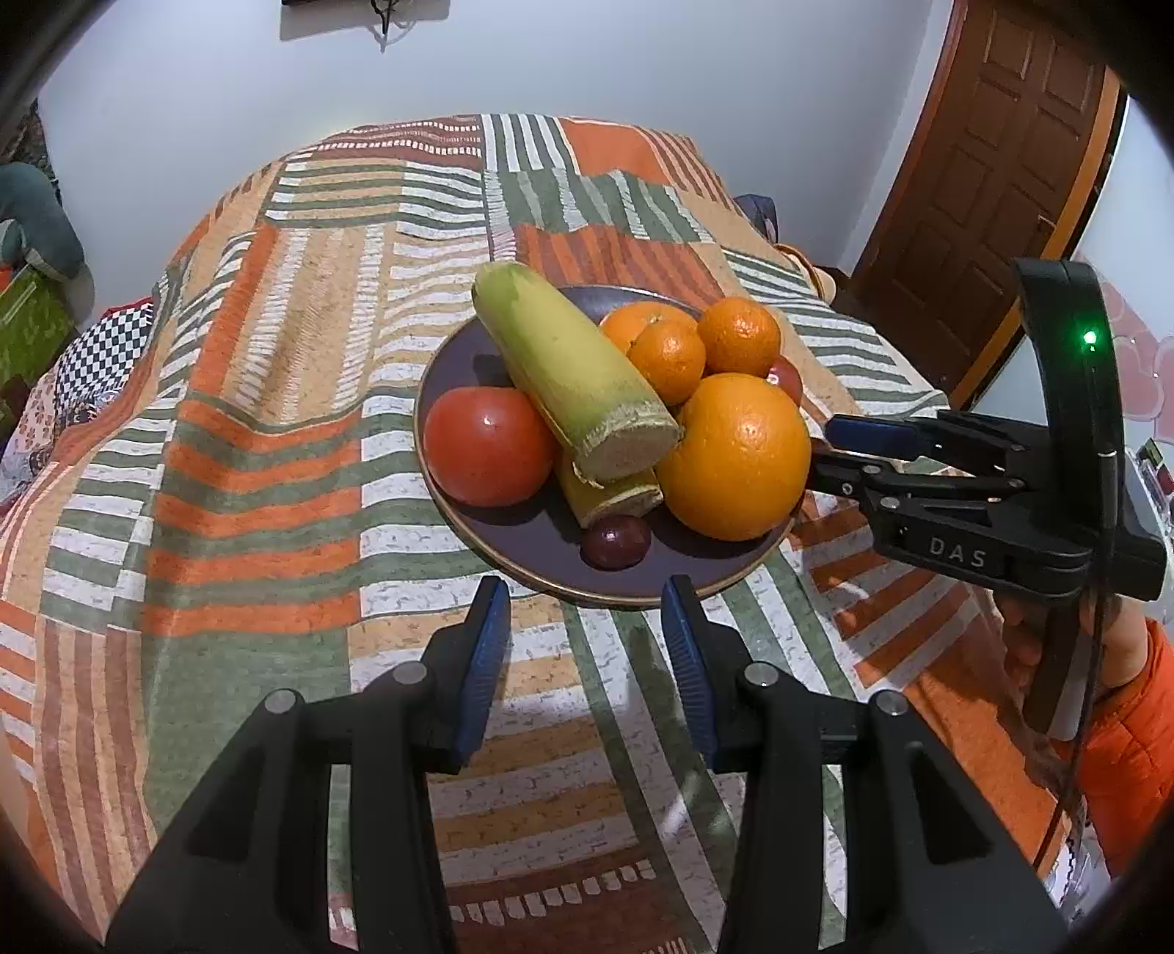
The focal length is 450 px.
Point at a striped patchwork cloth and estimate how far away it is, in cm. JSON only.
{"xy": [218, 541], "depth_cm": 15.2}
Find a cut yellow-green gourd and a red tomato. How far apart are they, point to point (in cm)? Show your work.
Cut yellow-green gourd: pixel (613, 425), depth ~ 13.2 cm
Red tomato: pixel (491, 448), depth ~ 15.4 cm
Gap across the image ~ 4.1 cm
Depth gap = 15.4 - 13.2 = 2.2 cm
Distance = sqrt(gap across the image**2 + depth gap**2) = sqrt(4.1**2 + 2.2**2) = 4.7 cm
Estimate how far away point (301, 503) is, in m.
0.173
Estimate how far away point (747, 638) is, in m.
0.162
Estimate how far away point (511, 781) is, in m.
0.121
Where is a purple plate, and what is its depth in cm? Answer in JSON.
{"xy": [532, 538], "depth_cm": 17.6}
